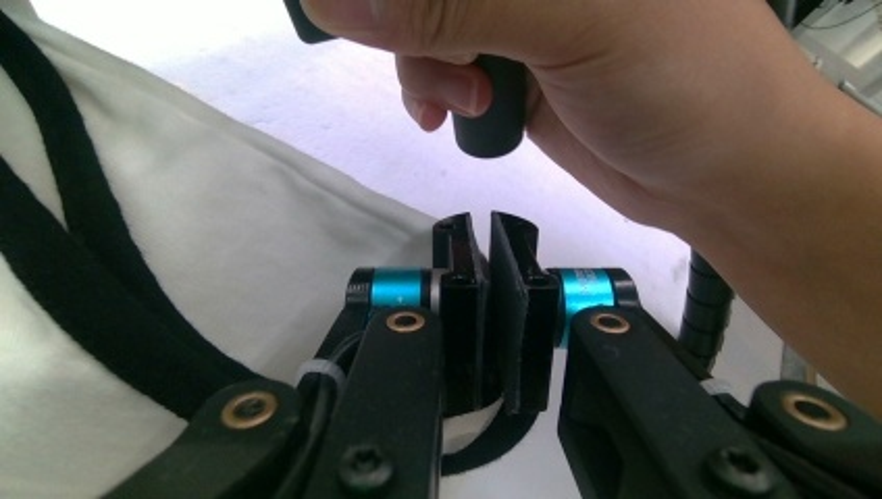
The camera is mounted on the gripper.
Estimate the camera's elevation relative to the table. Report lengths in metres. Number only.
0.156

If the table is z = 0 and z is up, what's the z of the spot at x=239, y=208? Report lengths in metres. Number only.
0.000

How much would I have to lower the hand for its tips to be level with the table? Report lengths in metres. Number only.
0.069

